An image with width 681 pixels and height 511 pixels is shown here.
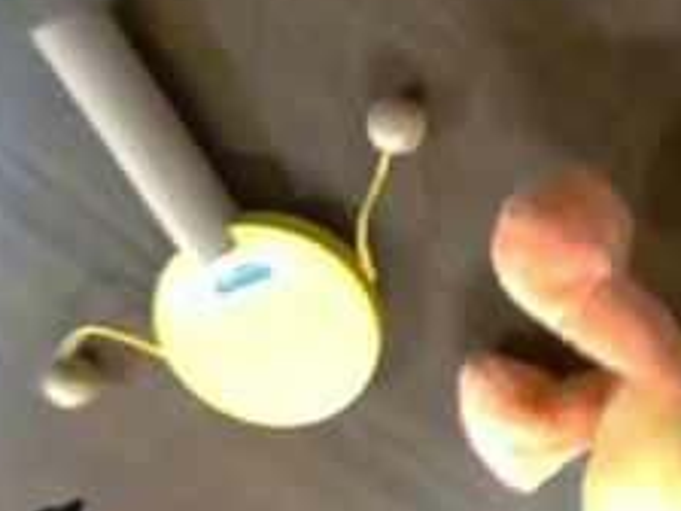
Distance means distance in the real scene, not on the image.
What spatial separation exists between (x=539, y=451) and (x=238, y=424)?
79 millimetres

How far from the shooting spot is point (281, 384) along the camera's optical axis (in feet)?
0.75

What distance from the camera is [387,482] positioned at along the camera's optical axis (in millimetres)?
242

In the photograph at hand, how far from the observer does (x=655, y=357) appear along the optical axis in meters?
0.17

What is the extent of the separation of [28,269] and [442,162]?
0.11 metres

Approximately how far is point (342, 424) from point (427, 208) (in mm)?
59

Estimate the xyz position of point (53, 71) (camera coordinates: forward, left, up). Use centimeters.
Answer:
(22.8, 6.3, 4.1)

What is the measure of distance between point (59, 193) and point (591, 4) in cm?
12.9

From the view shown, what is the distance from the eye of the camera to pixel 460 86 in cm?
20.2

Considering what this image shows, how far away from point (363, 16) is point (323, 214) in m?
0.04

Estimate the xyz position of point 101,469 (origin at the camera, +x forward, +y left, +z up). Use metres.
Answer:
(0.264, 0.059, -0.054)

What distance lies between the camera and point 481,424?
0.21 m

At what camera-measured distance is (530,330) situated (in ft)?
0.71

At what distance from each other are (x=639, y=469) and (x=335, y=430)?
0.307 ft

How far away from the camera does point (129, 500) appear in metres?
0.27

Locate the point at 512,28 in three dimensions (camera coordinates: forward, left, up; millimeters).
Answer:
(195, -35, 46)

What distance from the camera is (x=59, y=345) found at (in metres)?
0.25

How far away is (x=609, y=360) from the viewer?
17.2cm
